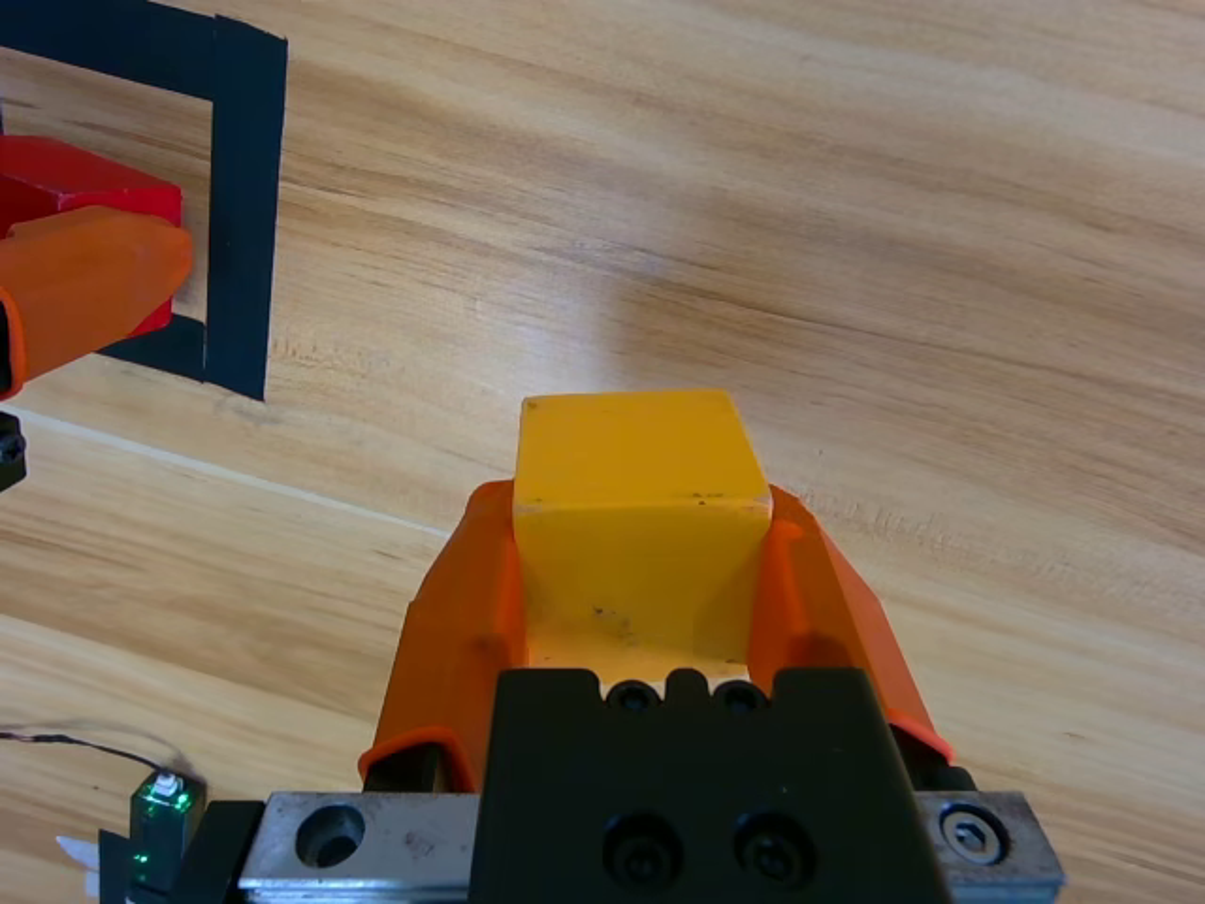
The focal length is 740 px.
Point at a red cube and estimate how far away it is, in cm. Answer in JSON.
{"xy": [48, 177], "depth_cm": 17.0}
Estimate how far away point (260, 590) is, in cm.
26.2
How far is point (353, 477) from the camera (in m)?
0.238
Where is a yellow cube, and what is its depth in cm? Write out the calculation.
Pixel: (642, 494)
Edge pixels: (517, 540), (765, 531)
Size in the image = √((765 − 517)² + (540 − 531)²) = 248 px
Actual size ≈ 4.1 cm
Depth = focal length × actual size / size in the image = 740 × 4.1 / 248 = 12.2 cm
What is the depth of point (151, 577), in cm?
26.6
